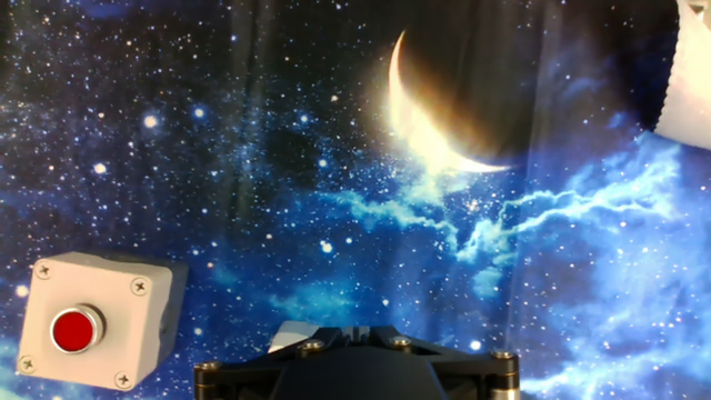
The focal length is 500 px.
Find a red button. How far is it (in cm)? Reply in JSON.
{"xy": [96, 318], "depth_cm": 30.8}
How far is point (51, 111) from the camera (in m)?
0.394
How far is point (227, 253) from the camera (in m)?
0.402
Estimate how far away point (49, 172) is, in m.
0.395
